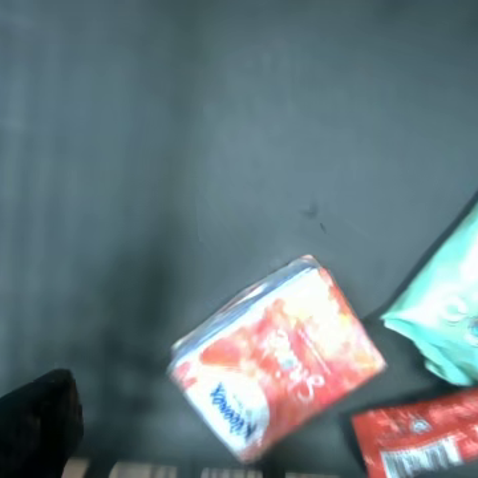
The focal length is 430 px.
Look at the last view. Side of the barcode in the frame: right.
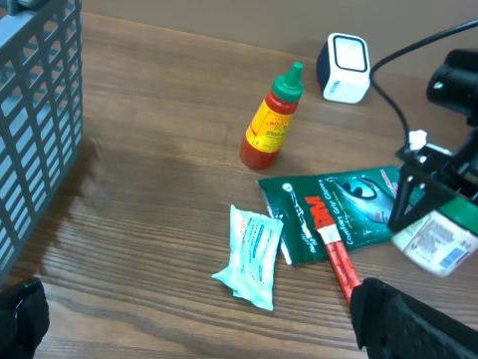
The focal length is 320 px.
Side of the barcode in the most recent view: right.
